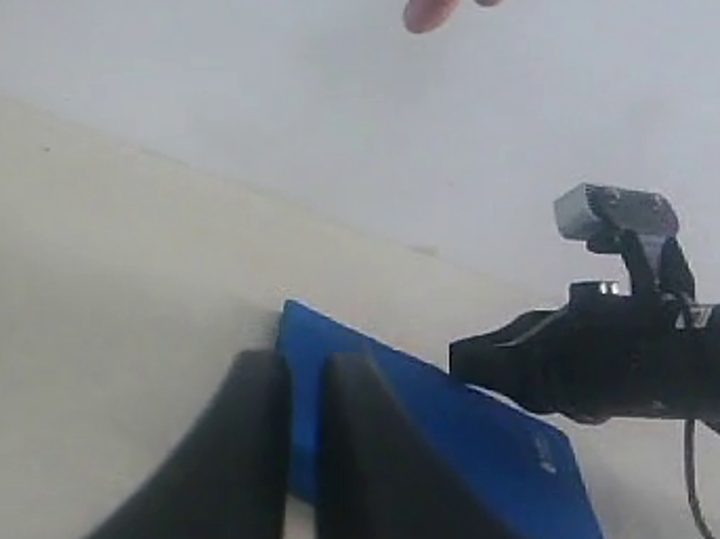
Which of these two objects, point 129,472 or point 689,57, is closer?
point 129,472

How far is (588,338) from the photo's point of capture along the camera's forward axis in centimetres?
51.5

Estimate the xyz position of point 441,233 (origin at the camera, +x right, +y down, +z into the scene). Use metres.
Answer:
(0.063, -0.028, 0.795)

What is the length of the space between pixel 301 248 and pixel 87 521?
0.320m

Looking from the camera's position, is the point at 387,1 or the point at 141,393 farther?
the point at 387,1

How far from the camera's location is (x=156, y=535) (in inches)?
3.00

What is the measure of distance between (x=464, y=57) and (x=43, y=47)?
11.13 inches

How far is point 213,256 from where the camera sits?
2.019ft

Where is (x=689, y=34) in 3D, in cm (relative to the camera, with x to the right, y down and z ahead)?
(23.1, -16.6, 72.8)

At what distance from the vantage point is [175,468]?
86 millimetres

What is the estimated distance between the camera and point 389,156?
745mm

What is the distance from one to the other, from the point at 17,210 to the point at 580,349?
0.988 feet

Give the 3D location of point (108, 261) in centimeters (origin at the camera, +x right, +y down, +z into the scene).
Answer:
(-13.5, -0.5, 55.2)

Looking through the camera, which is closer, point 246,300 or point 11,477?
point 11,477

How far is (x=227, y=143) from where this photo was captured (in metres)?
0.715

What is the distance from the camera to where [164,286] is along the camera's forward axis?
55.7 cm

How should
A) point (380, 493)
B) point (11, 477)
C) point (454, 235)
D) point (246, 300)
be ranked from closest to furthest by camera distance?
1. point (380, 493)
2. point (11, 477)
3. point (246, 300)
4. point (454, 235)

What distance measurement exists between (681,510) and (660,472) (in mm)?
34

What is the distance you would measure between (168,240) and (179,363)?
11.9cm

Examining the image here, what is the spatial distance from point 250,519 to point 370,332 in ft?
1.823

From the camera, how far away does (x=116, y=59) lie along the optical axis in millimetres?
663

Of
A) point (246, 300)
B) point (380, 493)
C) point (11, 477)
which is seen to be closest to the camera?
point (380, 493)

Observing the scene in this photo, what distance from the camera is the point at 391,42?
69.2 cm
